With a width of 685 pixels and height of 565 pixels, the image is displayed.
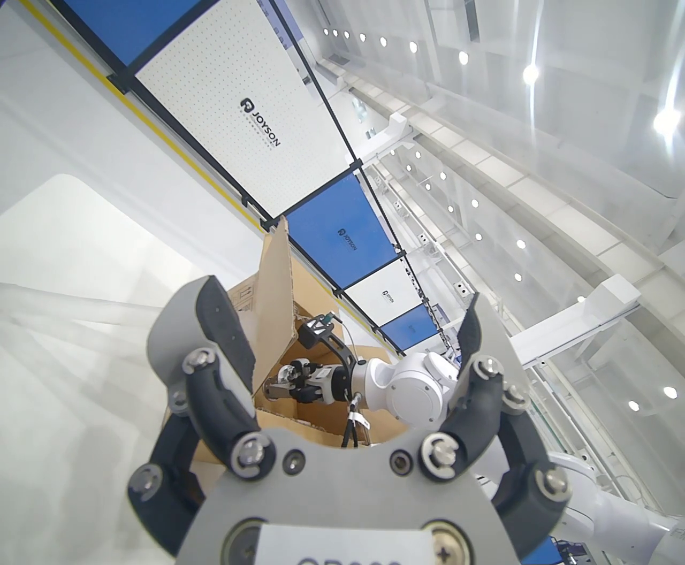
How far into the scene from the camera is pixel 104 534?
22.1 centimetres

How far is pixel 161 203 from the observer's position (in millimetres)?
1491

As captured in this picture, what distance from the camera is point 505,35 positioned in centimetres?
392.6

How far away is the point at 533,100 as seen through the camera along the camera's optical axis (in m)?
4.260

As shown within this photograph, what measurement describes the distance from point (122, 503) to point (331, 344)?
29.9 cm

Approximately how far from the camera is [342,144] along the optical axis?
92.59 inches

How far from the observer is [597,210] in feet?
14.282

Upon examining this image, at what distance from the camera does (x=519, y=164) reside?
5326mm

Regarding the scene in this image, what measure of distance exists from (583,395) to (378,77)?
9.939 meters

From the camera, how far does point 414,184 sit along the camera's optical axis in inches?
302.68

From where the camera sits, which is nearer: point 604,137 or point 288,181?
point 288,181

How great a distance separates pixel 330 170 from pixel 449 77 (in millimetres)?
5281

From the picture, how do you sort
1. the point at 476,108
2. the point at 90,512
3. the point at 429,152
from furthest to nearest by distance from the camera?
the point at 429,152, the point at 476,108, the point at 90,512

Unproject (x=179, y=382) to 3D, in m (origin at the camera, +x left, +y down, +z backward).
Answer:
(0.054, 0.032, -0.080)

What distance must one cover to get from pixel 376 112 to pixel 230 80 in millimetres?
6699

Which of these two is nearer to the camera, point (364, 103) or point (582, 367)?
point (582, 367)

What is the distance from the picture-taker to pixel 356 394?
0.379 m

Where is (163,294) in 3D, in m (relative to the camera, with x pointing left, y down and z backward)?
(0.324, 0.021, -0.439)

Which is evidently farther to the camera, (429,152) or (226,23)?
(429,152)

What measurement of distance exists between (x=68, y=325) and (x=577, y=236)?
629.2 cm

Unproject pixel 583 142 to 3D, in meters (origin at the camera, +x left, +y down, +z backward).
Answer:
(-3.931, -2.347, -3.939)

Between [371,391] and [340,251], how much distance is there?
293.5cm

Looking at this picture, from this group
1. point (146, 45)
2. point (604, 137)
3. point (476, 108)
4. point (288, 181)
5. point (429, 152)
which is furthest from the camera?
point (429, 152)
